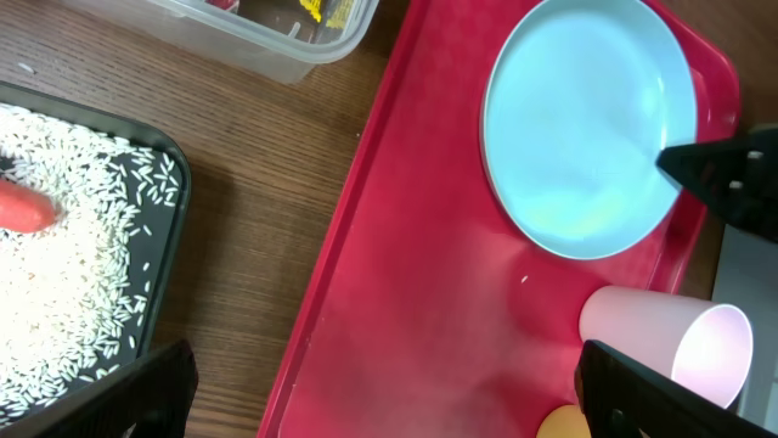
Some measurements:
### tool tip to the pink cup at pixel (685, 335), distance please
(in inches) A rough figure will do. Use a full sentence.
Distance from the claw tips to the pink cup at pixel (685, 335) is estimated at 9in.

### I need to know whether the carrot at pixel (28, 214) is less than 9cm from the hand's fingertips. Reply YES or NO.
NO

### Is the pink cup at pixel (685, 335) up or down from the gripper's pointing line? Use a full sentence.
In the gripper frame, pointing straight at the pink cup at pixel (685, 335) requires the gripper to move down.

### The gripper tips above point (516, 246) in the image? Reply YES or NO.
NO.

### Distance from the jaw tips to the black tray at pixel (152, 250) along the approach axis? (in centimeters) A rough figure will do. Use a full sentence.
The axial distance from the jaws to the black tray at pixel (152, 250) is 11cm.

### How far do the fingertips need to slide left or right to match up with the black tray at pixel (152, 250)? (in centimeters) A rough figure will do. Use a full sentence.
The side offset from the fingertips to the black tray at pixel (152, 250) works out to 13cm to the left.

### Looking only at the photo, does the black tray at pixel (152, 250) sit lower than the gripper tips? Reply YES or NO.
NO.

